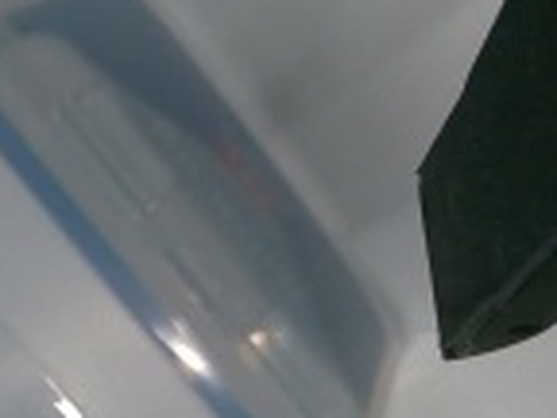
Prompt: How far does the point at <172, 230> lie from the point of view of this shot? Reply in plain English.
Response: About 12.3cm from the camera.

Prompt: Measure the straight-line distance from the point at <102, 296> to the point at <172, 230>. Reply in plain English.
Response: 1.4cm or so.

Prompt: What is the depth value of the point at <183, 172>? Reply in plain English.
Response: I'd estimate 13.2cm.

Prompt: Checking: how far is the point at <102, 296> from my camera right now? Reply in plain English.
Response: It's about 11.9cm away.

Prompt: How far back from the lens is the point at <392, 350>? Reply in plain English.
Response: About 19.2cm from the camera.

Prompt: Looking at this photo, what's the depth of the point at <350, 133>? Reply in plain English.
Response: About 17.2cm from the camera.

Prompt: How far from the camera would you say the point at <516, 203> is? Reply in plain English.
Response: 8.7cm or so.

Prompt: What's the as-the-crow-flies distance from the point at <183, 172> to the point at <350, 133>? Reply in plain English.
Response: 5.0cm

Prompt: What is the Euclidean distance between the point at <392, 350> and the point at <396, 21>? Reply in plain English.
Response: About 7.3cm, straight-line.

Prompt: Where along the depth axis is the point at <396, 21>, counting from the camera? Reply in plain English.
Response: Close to 16.0cm.

